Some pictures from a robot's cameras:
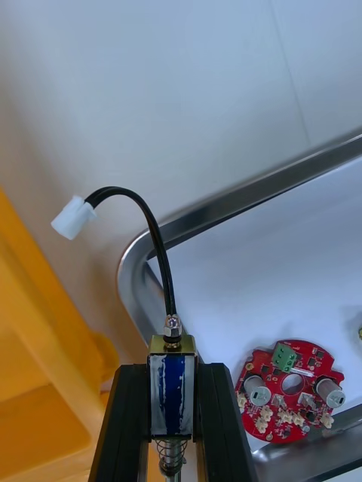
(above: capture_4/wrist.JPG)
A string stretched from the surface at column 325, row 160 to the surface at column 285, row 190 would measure 2.7 centimeters.
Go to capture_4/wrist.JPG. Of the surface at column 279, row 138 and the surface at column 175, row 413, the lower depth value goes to the surface at column 175, row 413.
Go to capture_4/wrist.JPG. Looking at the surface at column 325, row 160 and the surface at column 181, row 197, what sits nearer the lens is the surface at column 325, row 160.
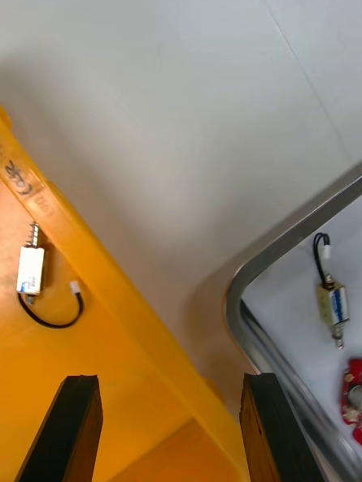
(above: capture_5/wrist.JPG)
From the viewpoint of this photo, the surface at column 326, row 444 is 24.3 centimeters away.
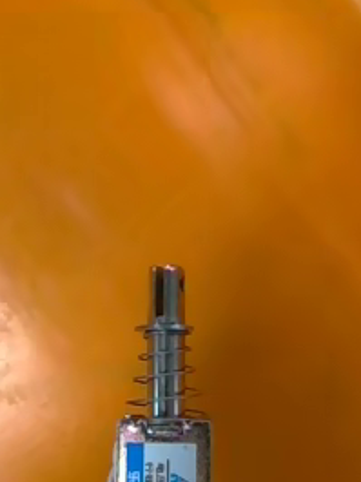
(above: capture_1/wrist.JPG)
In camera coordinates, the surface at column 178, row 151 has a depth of 16.8 centimeters.
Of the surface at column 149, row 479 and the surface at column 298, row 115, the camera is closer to the surface at column 149, row 479.
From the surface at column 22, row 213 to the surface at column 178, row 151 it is 3.9 centimeters.
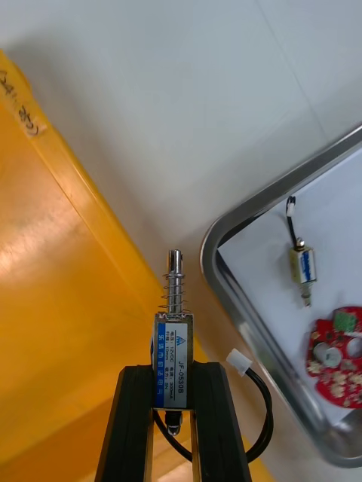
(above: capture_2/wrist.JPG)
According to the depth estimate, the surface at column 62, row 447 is 24.9 centimeters from the camera.
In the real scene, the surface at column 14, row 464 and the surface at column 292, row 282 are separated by 29.4 centimeters, point to point.
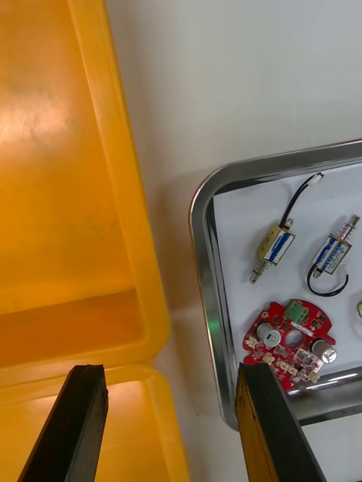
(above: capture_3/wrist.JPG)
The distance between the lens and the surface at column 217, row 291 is 23.4 centimeters.
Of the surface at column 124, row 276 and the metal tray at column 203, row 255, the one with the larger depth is the surface at column 124, row 276.
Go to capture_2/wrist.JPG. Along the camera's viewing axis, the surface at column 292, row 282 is 25.8 centimeters out.
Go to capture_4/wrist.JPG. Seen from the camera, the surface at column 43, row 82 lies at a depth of 17.5 centimeters.
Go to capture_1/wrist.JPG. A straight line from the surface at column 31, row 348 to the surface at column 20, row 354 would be 0.3 centimeters long.
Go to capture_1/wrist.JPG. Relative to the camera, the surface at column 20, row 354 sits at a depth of 16.0 centimeters.
